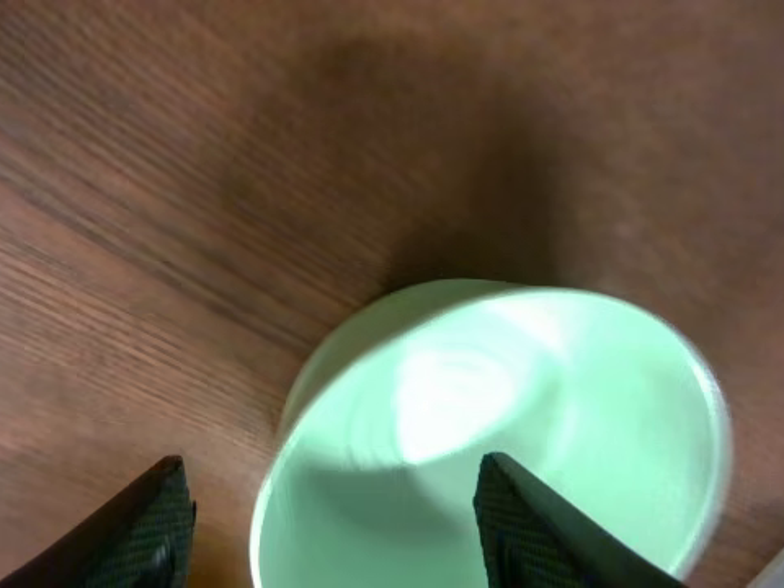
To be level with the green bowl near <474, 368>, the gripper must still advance 6.3 centimeters.
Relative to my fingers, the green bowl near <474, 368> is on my right.
